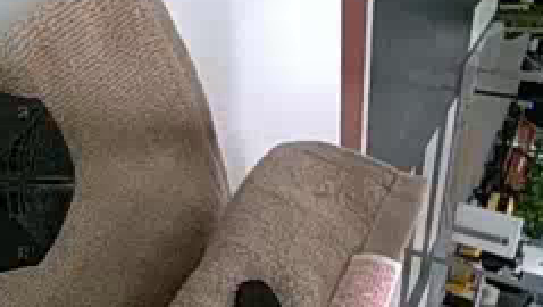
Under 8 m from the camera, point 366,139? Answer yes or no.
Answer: yes
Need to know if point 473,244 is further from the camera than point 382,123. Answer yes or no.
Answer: yes
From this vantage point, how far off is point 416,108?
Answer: 4.66 m
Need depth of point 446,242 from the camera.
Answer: 7.75 m
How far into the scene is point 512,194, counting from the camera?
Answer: 10.15 m
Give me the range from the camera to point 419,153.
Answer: 5.15 m
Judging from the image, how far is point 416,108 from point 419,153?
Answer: 0.66 m
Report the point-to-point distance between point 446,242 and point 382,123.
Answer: 4.71 m
